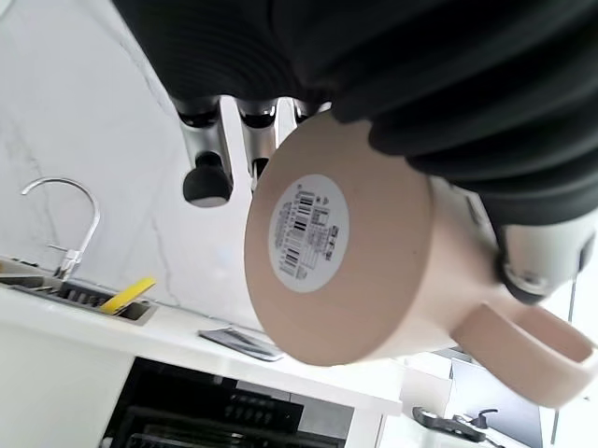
How long would a straight line from the spot at (11, 66) to the spot at (270, 268) be, in cm? Just the number.
104.4
How long would a straight line from the spot at (49, 123) to the spot at (486, 329) be, in cm? Just the number.
105.9
How long would a straight line from the spot at (101, 58) to the spot at (264, 217) be, in cm? Just the number.
93.8
For this photo, is the spot at (49, 123) or the spot at (486, 329) closer to the camera?
spot at (486, 329)
How far does the camera sit from the spot at (270, 268), in cm? Just the number.
10.9
